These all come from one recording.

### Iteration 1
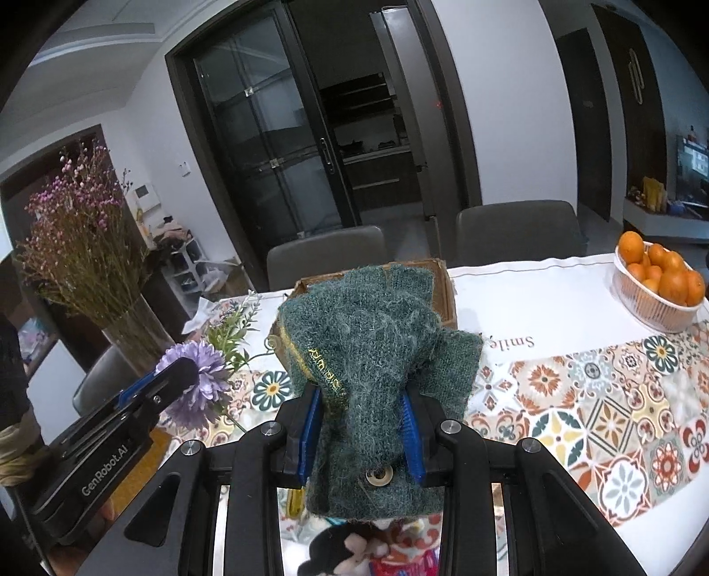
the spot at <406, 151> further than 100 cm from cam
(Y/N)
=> Y

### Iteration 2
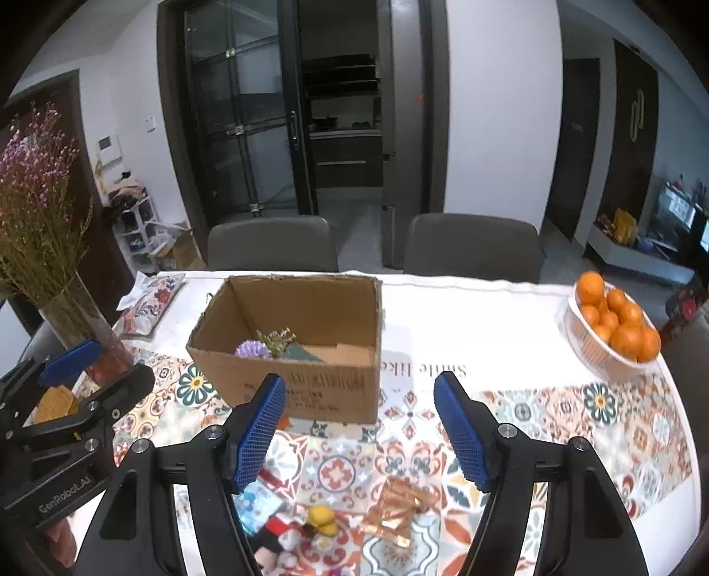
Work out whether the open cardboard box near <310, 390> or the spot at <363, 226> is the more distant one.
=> the spot at <363, 226>
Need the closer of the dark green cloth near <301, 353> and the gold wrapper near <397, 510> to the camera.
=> the gold wrapper
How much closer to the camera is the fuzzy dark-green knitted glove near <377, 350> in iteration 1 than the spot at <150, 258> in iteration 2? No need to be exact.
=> 137 cm
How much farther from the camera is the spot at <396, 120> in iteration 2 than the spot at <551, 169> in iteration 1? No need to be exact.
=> 20 cm
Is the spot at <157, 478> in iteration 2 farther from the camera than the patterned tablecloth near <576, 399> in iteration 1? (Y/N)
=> N
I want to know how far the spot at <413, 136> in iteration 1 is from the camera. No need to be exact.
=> 130 cm
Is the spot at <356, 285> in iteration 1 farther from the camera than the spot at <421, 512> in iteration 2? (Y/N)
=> N
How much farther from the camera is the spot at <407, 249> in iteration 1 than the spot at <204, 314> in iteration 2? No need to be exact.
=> 202 cm
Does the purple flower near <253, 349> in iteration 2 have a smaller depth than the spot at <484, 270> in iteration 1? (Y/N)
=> Y
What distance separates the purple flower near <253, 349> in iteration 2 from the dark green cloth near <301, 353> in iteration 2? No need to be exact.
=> 8 cm
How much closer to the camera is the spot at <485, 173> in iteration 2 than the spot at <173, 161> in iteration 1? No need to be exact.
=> 21 cm
